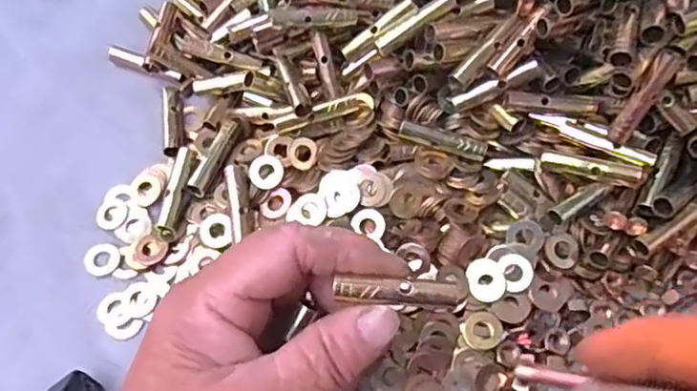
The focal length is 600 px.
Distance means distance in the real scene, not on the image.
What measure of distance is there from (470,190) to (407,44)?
0.079 m

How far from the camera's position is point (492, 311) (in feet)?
0.890

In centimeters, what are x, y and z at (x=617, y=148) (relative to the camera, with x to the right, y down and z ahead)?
(12.2, -2.1, 27.3)

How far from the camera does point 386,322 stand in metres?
0.208

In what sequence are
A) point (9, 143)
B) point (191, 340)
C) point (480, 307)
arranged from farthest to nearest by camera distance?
point (9, 143) → point (480, 307) → point (191, 340)

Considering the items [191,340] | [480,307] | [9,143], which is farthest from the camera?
[9,143]

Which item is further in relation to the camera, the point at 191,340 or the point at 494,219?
the point at 494,219

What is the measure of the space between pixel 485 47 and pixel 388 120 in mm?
60

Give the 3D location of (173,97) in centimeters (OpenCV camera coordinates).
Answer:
(-9.5, -5.3, 32.7)

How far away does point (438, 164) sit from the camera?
0.295 meters

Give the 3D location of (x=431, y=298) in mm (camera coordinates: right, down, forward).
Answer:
(28, 36, 206)

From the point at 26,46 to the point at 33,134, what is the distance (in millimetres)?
62

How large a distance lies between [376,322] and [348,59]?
0.157 m

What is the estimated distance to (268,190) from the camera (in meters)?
0.300

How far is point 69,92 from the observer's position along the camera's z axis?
32.9 cm

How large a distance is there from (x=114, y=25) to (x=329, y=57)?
0.140 metres

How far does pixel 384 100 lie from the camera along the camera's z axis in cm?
31.3

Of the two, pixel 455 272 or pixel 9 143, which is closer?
pixel 455 272

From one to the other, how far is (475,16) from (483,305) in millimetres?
141

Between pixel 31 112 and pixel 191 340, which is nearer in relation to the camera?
pixel 191 340

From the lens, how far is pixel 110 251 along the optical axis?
11.49 inches

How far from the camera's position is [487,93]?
29.3 cm

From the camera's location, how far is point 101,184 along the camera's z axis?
30.8 cm
